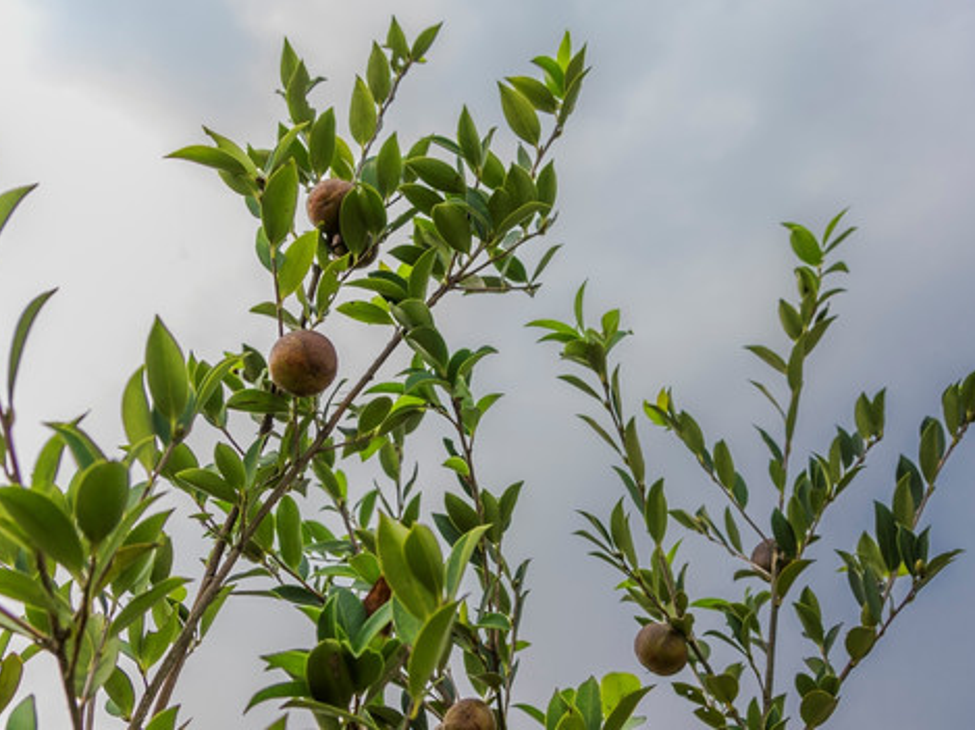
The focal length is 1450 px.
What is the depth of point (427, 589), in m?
0.664
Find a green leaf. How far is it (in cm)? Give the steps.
Location: (23, 335)
Edges: (7, 392), (46, 292)
Span in the image = sqrt((46 - 7)**2 + (392 - 292)**2) = 107 px
Physical span ~ 5.1 cm
Distance from the camera = focal length * physical span / span in the image = 1450 * 5.1 / 107 = 69.1 cm
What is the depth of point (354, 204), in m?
0.958
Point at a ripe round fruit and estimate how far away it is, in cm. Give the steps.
Location: (302, 362)
Edges: (269, 362), (337, 362)
Span in the image = 337 - 269 = 68 px
Physical span ~ 4.1 cm
Distance from the camera = focal length * physical span / span in the image = 1450 * 4.1 / 68 = 87.4 cm
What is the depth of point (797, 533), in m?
1.109
